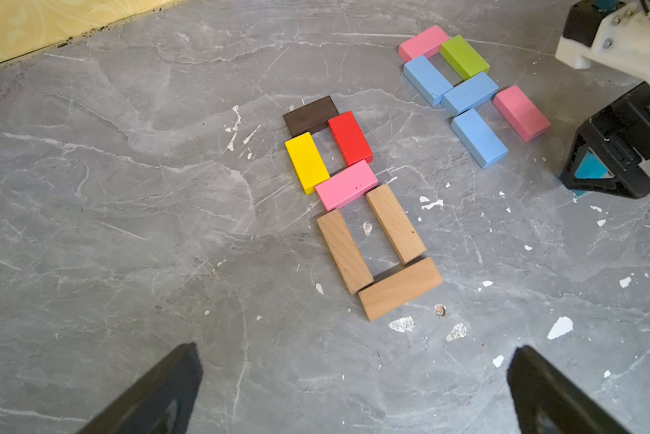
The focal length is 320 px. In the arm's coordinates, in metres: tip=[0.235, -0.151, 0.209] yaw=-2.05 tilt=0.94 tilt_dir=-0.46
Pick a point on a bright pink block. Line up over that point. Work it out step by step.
Bright pink block: at (426, 43)
Spot straight below the gripper: (356, 356)
Offset right in the picture ≈ 0.093 m
Offset up in the picture ≈ 0.328 m
Picture right, in the arm's axes = (cos(yaw), sin(yaw)) = (cos(-2.05), sin(-2.05)) = (-0.461, -0.887)
Picture up, in the arm's axes = (-sin(yaw), cos(yaw)) = (0.887, -0.461)
Move = offset right × picture right + offset up × picture up = 0.093 × (-0.461, -0.887) + 0.328 × (0.887, -0.461) = (0.248, -0.234) m
Target = tip + move = (0.235, -0.151) + (0.248, -0.234) = (0.483, -0.385) m
Distance to move = √(0.248² + (-0.234)²) = 0.341 m
Lined up already (within 0.02 m)? 0.341 ≥ 0.02, so no
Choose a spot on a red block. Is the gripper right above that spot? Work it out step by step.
Red block: at (347, 132)
Spot straight below the gripper: (356, 356)
Offset right in the picture ≈ -0.007 m
Offset up in the picture ≈ 0.206 m
Picture right, in the arm's axes = (cos(yaw), sin(yaw)) = (cos(-2.05), sin(-2.05)) = (-0.461, -0.887)
Picture up, in the arm's axes = (-sin(yaw), cos(yaw)) = (0.887, -0.461)
Move = offset right × picture right + offset up × picture up = -0.007 × (-0.461, -0.887) + 0.206 × (0.887, -0.461) = (0.186, -0.089) m
Target = tip + move = (0.235, -0.151) + (0.186, -0.089) = (0.421, -0.240) m
Distance to move = √(0.186² + (-0.089)²) = 0.206 m
Lined up (within 0.02 m)? 0.206 ≥ 0.02, so no
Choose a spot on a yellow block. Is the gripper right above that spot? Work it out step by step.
Yellow block: at (312, 172)
Spot straight below the gripper: (356, 356)
Offset right in the picture ≈ -0.043 m
Offset up in the picture ≈ 0.161 m
Picture right, in the arm's axes = (cos(yaw), sin(yaw)) = (cos(-2.05), sin(-2.05)) = (-0.461, -0.887)
Picture up, in the arm's axes = (-sin(yaw), cos(yaw)) = (0.887, -0.461)
Move = offset right × picture right + offset up × picture up = -0.043 × (-0.461, -0.887) + 0.161 × (0.887, -0.461) = (0.163, -0.036) m
Target = tip + move = (0.235, -0.151) + (0.163, -0.036) = (0.398, -0.187) m
Distance to move = √(0.163² + (-0.036)²) = 0.167 m
Lined up (within 0.02 m)? 0.167 ≥ 0.02, so no
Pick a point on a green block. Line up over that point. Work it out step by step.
Green block: at (457, 53)
Spot straight below the gripper: (356, 356)
Offset right in the picture ≈ 0.128 m
Offset up in the picture ≈ 0.308 m
Picture right, in the arm's axes = (cos(yaw), sin(yaw)) = (cos(-2.05), sin(-2.05)) = (-0.461, -0.887)
Picture up, in the arm's axes = (-sin(yaw), cos(yaw)) = (0.887, -0.461)
Move = offset right × picture right + offset up × picture up = 0.128 × (-0.461, -0.887) + 0.308 × (0.887, -0.461) = (0.214, -0.256) m
Target = tip + move = (0.235, -0.151) + (0.214, -0.256) = (0.449, -0.407) m
Distance to move = √(0.214² + (-0.256)²) = 0.334 m
Lined up already (within 0.02 m)? 0.334 ≥ 0.02, so no
